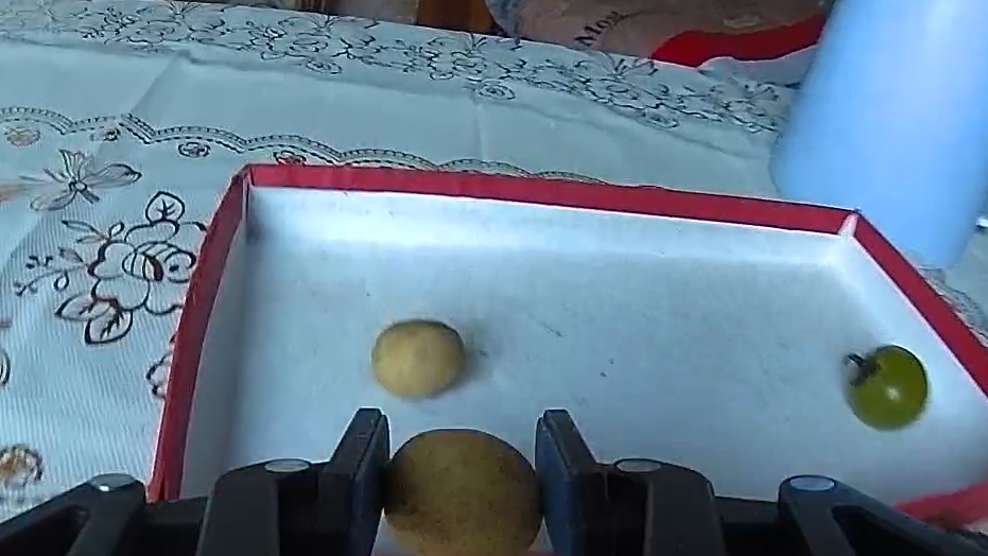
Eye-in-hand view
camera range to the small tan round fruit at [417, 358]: 26.1 cm
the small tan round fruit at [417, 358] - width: 3.4 cm
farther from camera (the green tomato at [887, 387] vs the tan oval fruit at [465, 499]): the green tomato
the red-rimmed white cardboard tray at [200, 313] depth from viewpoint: 25.2 cm
